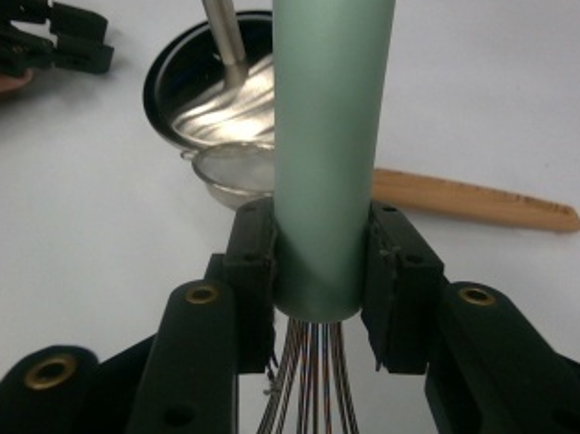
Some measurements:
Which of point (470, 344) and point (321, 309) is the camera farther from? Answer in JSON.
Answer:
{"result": "point (321, 309)"}
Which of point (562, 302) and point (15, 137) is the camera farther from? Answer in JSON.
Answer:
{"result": "point (15, 137)"}
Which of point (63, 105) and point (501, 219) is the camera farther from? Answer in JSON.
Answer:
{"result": "point (63, 105)"}
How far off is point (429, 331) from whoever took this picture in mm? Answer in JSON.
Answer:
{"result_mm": 78}
